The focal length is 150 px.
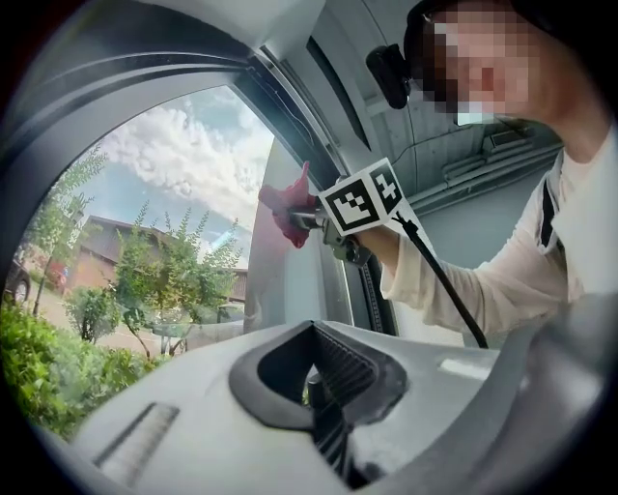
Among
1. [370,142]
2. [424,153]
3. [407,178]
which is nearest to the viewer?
[370,142]

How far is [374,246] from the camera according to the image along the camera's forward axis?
21.2 cm

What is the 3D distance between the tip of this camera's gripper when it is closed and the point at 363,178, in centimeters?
13.6

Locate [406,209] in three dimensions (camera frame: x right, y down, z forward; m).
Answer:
(0.435, -0.176, 0.583)

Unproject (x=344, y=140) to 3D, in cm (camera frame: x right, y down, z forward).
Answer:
(28.7, -90.9, 105.6)

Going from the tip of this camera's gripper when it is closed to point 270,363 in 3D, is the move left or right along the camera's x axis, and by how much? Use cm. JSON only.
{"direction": "left", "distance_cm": 2.8}

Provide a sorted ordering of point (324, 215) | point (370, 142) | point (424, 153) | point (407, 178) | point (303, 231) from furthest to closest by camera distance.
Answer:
1. point (407, 178)
2. point (424, 153)
3. point (370, 142)
4. point (303, 231)
5. point (324, 215)

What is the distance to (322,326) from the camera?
3.75 inches

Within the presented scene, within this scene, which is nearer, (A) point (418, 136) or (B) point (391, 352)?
(B) point (391, 352)

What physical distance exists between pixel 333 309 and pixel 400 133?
191.3 centimetres

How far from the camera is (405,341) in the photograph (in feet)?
0.21

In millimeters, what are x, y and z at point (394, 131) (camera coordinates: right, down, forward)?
(926, -1289, 1216)

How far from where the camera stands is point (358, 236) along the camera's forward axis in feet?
0.69

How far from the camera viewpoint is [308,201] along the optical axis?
0.26 metres

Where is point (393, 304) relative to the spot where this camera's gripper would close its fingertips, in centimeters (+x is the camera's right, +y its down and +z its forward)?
(30.4, 15.8, 37.5)

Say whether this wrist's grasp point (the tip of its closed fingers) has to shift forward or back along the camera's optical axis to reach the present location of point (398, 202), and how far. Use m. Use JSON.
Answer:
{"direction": "forward", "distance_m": 0.053}

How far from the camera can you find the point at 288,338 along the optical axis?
7.8 cm

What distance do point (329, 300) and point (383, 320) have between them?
225 mm

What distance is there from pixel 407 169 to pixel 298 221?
7.138 ft

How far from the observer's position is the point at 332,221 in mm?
201

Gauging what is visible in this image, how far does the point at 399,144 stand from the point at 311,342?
6.827 feet

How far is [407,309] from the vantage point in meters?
0.45

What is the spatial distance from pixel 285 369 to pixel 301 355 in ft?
0.06

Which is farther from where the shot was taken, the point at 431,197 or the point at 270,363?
the point at 431,197

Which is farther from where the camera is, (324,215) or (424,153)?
(424,153)

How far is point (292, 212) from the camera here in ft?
0.81

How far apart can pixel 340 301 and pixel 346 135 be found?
129.3 centimetres
